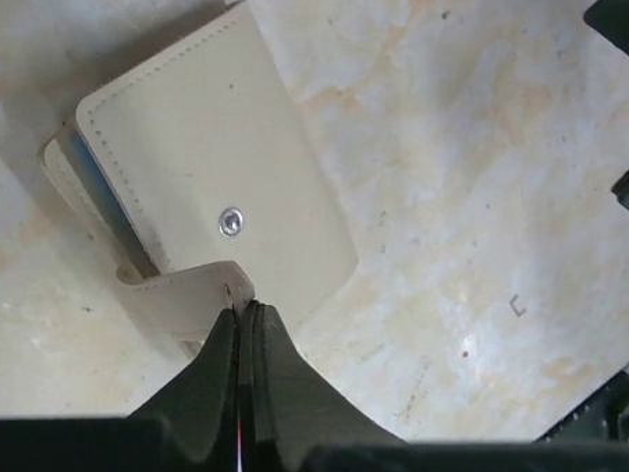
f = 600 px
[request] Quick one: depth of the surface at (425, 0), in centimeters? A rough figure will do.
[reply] 23 cm
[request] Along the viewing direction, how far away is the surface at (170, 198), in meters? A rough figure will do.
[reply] 0.17 m
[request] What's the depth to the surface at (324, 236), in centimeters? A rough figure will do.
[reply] 22 cm
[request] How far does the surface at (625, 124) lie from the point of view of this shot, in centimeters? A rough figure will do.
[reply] 33 cm
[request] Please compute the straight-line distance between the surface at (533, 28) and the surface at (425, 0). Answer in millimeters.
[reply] 64 mm
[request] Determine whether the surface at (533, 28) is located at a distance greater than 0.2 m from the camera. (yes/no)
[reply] yes
